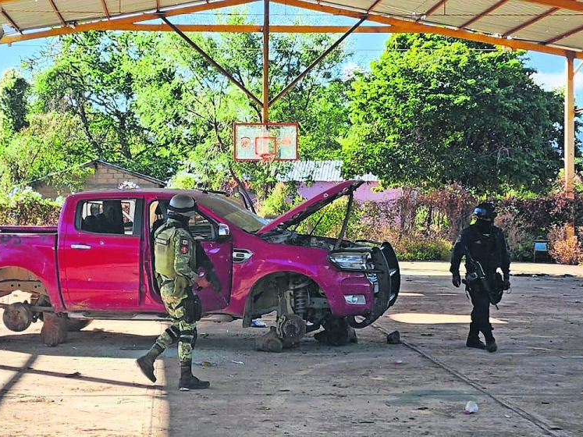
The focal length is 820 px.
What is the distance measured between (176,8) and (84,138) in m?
30.6

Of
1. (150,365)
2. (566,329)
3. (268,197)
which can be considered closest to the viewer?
(150,365)

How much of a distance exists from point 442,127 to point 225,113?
393 inches

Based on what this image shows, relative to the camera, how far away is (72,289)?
30.9 feet

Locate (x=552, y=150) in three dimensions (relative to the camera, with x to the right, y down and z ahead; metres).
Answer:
(12.26, -3.22, 39.85)

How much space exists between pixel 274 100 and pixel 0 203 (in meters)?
10.3

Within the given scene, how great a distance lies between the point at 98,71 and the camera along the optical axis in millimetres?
55040

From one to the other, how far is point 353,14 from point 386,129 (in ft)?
50.9

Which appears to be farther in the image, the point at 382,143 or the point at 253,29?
the point at 382,143

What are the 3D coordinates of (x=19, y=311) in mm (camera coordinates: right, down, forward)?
(-3329, 1146, 9853)

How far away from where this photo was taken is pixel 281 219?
943 centimetres

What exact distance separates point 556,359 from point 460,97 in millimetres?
28936

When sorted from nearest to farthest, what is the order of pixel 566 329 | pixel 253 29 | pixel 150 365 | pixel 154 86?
pixel 150 365 < pixel 566 329 < pixel 253 29 < pixel 154 86

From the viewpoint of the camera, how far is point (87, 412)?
6.43 meters

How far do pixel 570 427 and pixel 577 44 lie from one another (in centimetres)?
1963

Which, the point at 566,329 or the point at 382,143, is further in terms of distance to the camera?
the point at 382,143

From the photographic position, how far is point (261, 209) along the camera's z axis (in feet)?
91.1

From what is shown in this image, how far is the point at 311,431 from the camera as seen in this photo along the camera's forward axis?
234 inches

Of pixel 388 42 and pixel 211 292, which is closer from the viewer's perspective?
pixel 211 292

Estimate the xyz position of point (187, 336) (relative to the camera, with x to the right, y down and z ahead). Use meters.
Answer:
(-0.94, 1.08, 7.41)

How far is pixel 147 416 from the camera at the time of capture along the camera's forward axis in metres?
6.33

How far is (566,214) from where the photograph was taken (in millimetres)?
26515

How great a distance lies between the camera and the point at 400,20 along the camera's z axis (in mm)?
23410
